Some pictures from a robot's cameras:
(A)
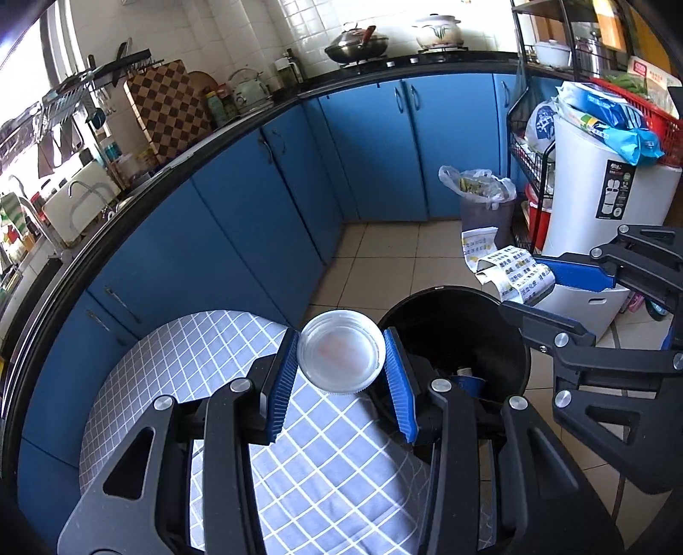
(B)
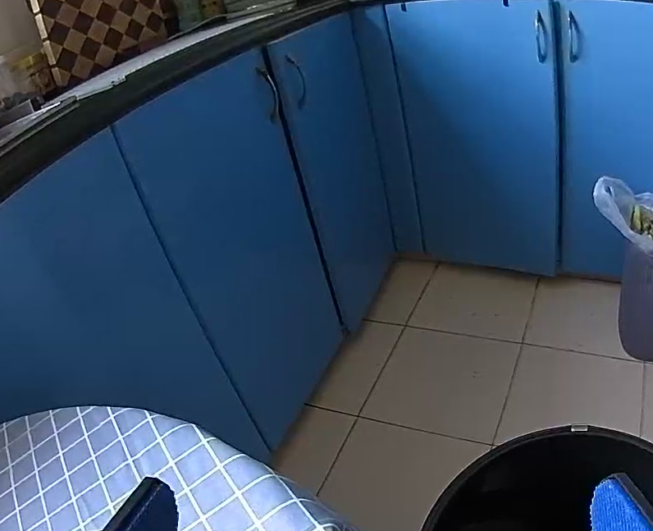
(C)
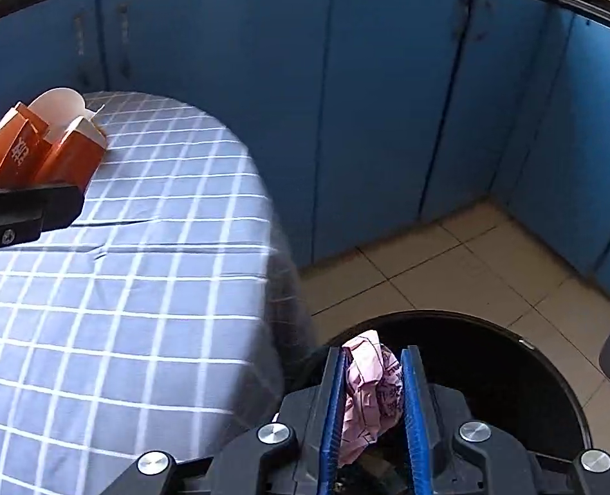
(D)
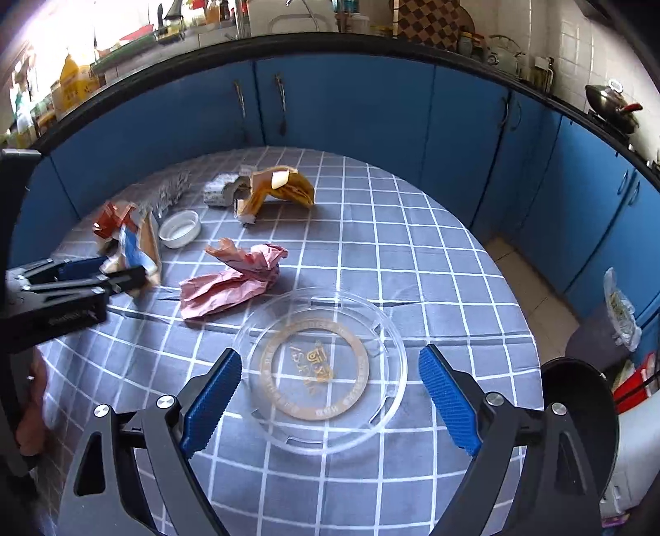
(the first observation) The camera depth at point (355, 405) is 22.6 cm.
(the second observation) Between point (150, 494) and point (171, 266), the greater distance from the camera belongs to point (171, 266).
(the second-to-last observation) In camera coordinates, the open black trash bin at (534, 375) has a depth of 25.7 cm.
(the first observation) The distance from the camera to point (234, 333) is 33.5 cm.
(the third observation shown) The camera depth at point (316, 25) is 60.2 cm.
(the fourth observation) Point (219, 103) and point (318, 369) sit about 39.4 cm from each other.
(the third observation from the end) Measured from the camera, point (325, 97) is 103.8 cm away.
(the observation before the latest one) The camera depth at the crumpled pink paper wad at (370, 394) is 11.0 cm.
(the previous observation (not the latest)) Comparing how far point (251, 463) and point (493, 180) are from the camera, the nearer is point (251, 463).
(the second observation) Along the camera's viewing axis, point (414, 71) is 111.7 cm out.
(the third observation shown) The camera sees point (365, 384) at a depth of 10.9 cm.
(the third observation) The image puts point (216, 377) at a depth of 17.7 cm.
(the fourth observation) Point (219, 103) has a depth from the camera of 29.2 cm.
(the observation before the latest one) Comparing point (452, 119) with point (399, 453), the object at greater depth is point (452, 119).
